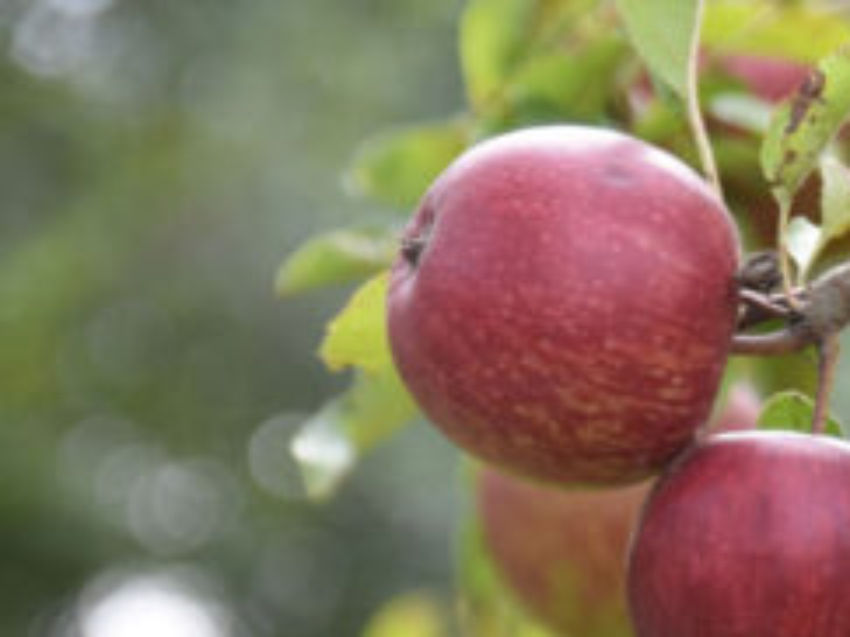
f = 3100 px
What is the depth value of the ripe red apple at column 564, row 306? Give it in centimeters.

~60 cm

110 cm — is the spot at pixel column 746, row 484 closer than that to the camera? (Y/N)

Y

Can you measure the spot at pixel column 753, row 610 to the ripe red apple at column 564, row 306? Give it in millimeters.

~70 mm

